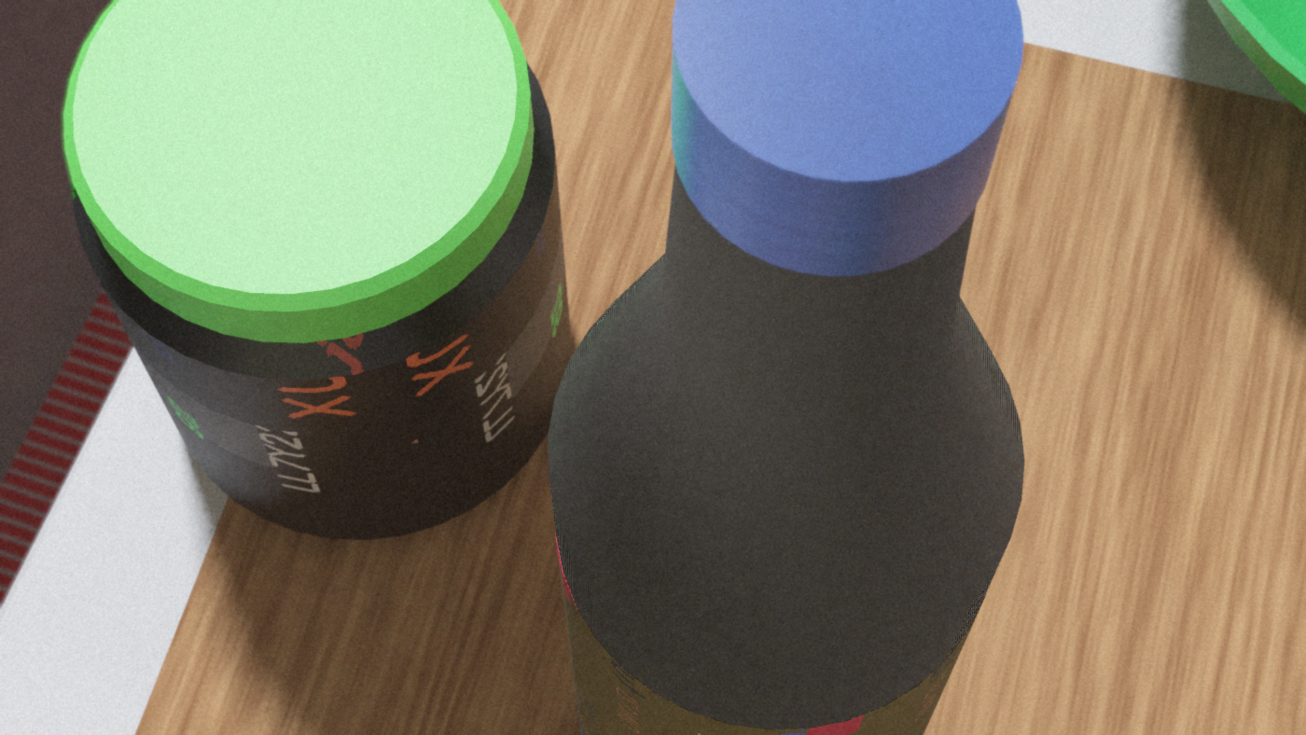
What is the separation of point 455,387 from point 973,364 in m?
0.14

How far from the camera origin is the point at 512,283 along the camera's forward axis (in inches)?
13.39

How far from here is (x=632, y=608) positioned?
9.89 inches

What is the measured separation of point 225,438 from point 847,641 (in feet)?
0.51

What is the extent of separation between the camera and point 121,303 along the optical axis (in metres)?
0.34

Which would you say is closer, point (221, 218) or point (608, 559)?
point (608, 559)

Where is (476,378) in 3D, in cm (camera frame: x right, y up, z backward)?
(-3.0, -0.2, -35.4)

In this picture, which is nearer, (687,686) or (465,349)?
(687,686)

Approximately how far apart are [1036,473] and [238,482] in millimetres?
154

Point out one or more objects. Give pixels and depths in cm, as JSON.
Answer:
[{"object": "bottle", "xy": [796, 384], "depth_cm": 20.8}]

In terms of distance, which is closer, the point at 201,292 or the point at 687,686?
the point at 687,686

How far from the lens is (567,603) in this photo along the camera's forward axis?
0.29 meters

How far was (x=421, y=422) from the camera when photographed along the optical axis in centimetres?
35.6

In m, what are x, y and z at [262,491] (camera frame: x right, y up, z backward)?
(-0.072, -0.023, -0.383)

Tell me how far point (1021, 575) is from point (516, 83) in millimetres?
144

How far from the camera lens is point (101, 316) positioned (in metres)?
1.10

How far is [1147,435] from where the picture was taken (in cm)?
41.3

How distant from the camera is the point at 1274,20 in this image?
43.8cm
